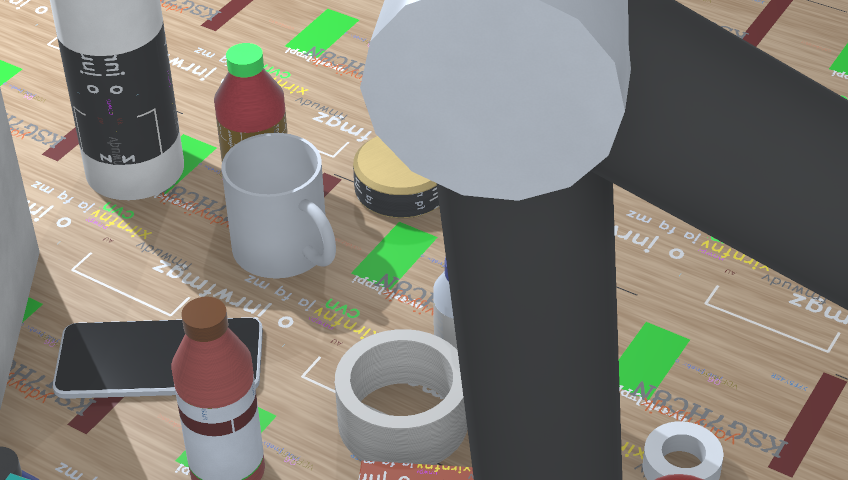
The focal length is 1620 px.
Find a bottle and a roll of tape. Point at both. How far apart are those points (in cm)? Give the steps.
Bottle: at (216, 396), depth ≈ 109.9 cm
Roll of tape: at (685, 442), depth ≈ 119.1 cm
Offset in the image plane ≈ 33.6 cm
Depth offset = 119.1 − 109.9 = 9.2 cm
Total distance = √(offset in the image plane² + depth offset²) = √(33.6² + 9.2²) = 34.8 cm
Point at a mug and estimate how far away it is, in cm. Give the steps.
Position in the image: (280, 219)
Edges: (264, 134), (289, 276)
Span in the image = √((289 − 264)² + (276 − 134)²) = 144 px
Physical span ≈ 11.9 cm
Depth = focal length × physical span / span in the image = 1620 × 11.9 / 144 = 133.9 cm
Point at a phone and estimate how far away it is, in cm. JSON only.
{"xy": [132, 357], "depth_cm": 126.5}
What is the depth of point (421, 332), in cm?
122.5
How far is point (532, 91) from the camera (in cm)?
65.2
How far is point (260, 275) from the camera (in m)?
1.34
